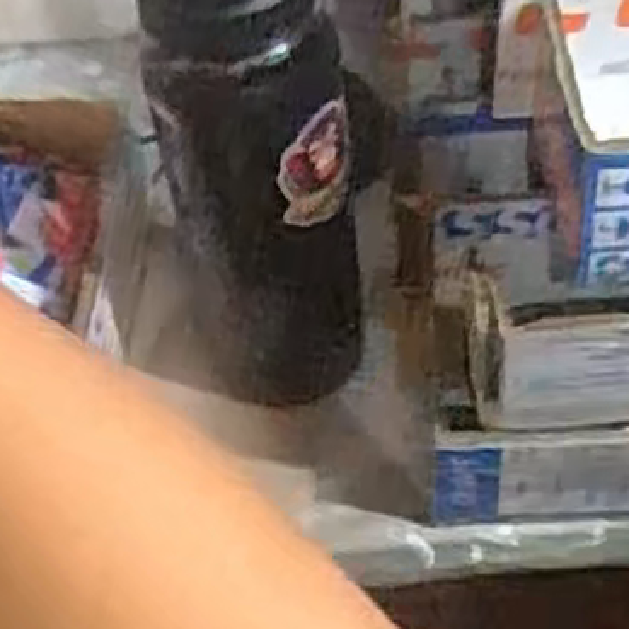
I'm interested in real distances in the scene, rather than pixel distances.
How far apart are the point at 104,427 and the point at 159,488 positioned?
0.78 inches

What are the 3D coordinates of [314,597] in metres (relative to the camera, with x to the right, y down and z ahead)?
(0.000, 0.071, 0.339)

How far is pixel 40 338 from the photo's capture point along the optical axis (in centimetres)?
33.0

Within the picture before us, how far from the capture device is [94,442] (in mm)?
320

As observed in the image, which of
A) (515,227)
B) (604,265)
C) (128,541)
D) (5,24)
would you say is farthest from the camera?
(5,24)

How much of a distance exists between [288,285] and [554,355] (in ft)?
0.652

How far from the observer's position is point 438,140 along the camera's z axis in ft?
1.882

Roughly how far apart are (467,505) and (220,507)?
28.7 cm

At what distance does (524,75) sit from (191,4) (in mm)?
135

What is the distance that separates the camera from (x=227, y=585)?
328 mm

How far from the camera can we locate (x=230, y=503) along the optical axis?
0.332m

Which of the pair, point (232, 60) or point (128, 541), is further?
point (232, 60)

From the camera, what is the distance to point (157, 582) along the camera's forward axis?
1.061 ft

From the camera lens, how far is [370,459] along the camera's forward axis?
0.644 meters

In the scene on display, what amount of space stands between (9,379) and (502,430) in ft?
0.913

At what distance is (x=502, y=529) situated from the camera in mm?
612

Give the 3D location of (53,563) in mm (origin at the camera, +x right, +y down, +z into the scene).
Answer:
(-61, 58, 320)

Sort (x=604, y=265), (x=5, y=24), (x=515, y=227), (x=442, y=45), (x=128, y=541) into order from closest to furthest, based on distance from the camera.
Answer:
(x=128, y=541), (x=604, y=265), (x=515, y=227), (x=442, y=45), (x=5, y=24)

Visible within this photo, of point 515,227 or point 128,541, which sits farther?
point 515,227

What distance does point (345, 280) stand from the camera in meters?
0.651

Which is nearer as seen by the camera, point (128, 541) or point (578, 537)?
point (128, 541)

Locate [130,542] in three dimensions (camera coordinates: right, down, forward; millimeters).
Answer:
(-43, 54, 322)
